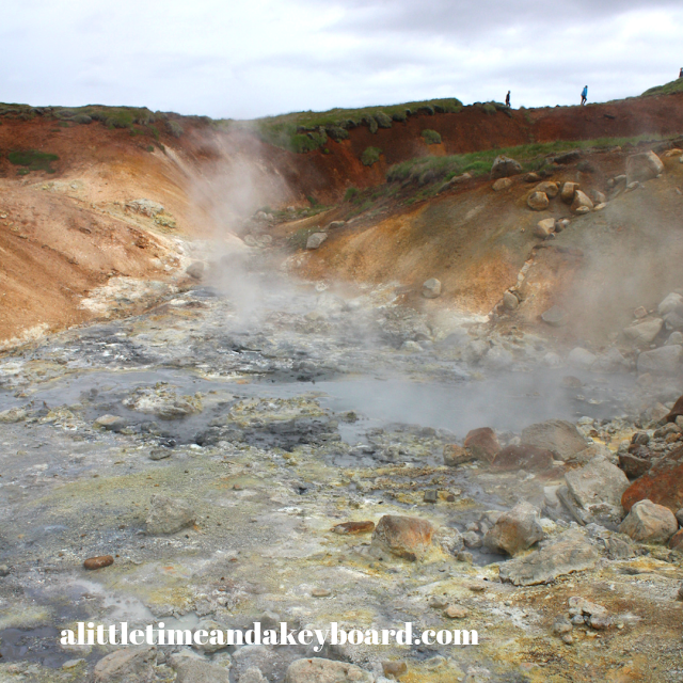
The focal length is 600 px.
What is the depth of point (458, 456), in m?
6.883
